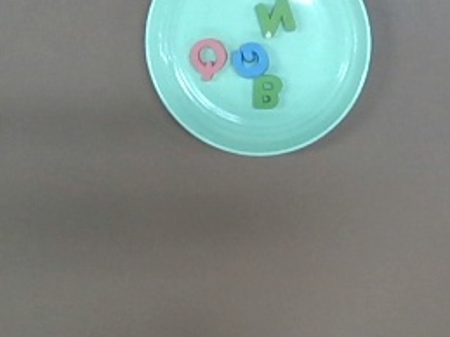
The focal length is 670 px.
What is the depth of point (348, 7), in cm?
59.4
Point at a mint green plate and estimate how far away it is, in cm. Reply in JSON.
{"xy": [258, 18], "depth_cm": 60.8}
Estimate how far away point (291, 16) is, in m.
0.61
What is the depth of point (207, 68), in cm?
61.4
